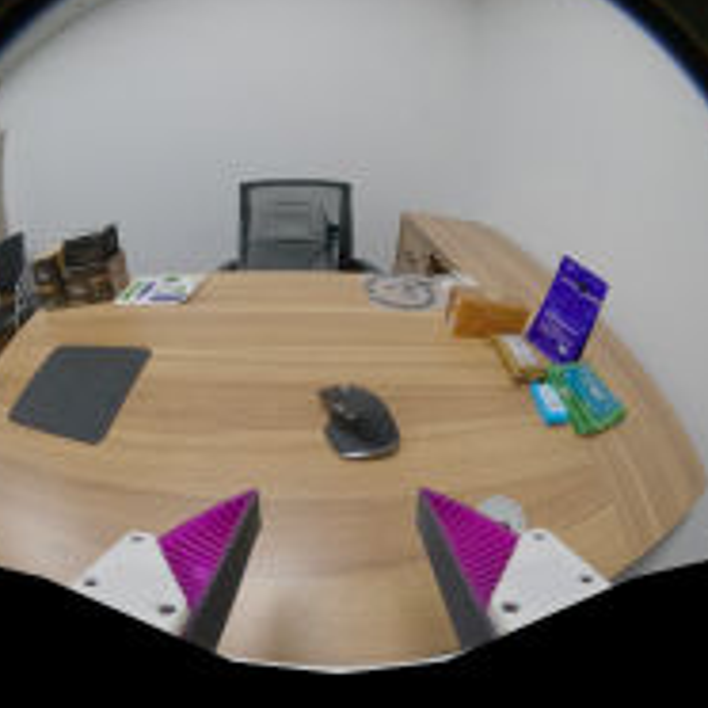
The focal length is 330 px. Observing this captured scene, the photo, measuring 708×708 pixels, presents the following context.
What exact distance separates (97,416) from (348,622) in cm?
41.0

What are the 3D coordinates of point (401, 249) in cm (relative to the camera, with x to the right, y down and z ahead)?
(21.9, -47.9, 146.3)

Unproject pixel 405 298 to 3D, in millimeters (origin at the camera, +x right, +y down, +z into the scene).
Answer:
(110, -119, 701)

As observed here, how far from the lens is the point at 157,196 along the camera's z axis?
1484mm

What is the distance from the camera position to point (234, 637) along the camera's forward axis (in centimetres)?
19.1

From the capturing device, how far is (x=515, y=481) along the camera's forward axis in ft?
1.187

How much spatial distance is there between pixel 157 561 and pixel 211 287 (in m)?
0.687

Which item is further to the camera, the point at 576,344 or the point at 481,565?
the point at 576,344

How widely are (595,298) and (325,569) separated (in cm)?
61.3

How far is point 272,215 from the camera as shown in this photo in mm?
1036

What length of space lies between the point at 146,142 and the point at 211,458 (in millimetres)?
1869

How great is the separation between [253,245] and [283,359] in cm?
68.5

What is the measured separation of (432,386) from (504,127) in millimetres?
1545

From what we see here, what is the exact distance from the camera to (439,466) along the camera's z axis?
375 millimetres

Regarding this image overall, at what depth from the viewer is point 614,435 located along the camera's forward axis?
43.5cm

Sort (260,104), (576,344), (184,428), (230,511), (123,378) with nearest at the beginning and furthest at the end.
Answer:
1. (230,511)
2. (184,428)
3. (123,378)
4. (576,344)
5. (260,104)

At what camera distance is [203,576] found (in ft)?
0.261

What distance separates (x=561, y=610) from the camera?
51 millimetres

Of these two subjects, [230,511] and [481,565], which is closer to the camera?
[481,565]

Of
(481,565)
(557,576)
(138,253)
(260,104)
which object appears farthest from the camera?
(138,253)

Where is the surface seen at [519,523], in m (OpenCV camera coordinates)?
(0.194, 0.191, 0.313)

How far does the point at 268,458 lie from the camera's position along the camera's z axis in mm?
359

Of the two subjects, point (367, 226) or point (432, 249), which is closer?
point (432, 249)
